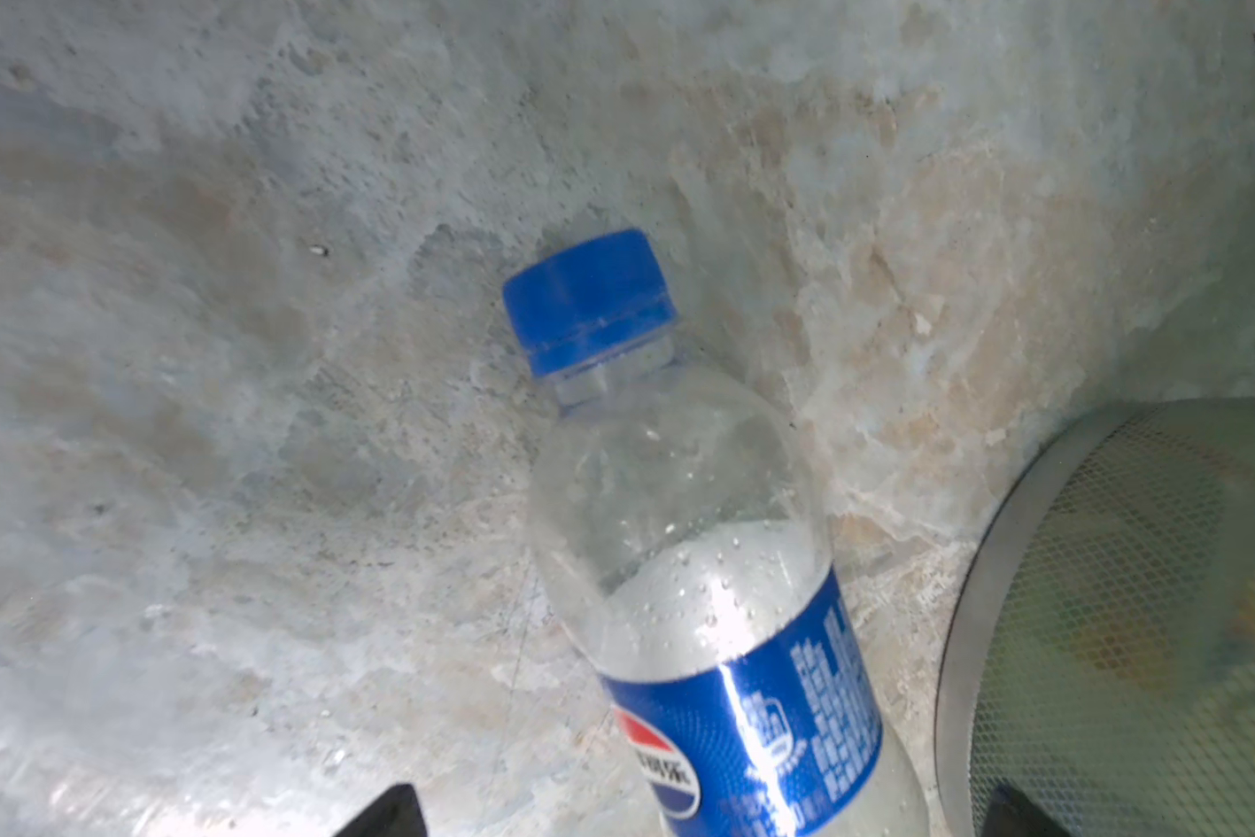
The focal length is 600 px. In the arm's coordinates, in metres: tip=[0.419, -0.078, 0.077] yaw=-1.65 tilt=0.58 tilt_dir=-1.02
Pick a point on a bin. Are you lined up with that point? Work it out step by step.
Bin: pixel (1244, 661)
Where the gripper would land: (639, 736)
Error right in the picture: about 0.153 m
Error up in the picture: about -0.003 m
Picture right, in the arm's axes = (cos(yaw), sin(yaw)) = (cos(-1.65), sin(-1.65)) = (-0.079, -0.997)
Picture up, in the arm's axes = (-sin(yaw), cos(yaw)) = (0.997, -0.079)
Move = error right * picture right + error up * picture up = 0.153 * (-0.079, -0.997) + (-0.003) * (0.997, -0.079) = (-0.015, -0.152) m
Target = tip + move = (0.419, -0.078) + (-0.015, -0.152) = (0.404, -0.230) m
Distance to move = sqrt((-0.015)^2 + (-0.152)^2) = 0.153 m
Lined up (within 0.02 m)? 0.153 >= 0.02, so no
